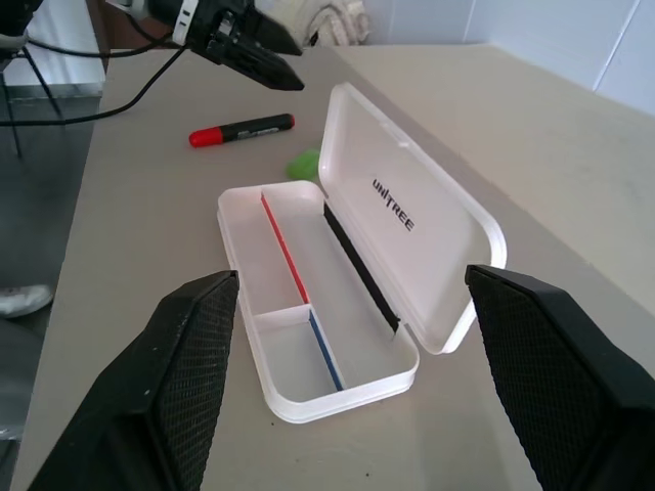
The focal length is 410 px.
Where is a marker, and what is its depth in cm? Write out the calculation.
Pixel: (217, 135)
Edge pixels: (189, 141), (294, 119)
Apparent size = sqrt((294 - 189)^2 + (141 - 119)^2) = 107 px
Actual size: about 12.7 cm
Distance = focal length * actual size / apparent size = 410 * 12.7 / 107 = 48.7 cm
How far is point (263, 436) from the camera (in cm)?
22.1
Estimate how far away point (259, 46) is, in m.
0.352
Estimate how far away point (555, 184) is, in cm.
47.0
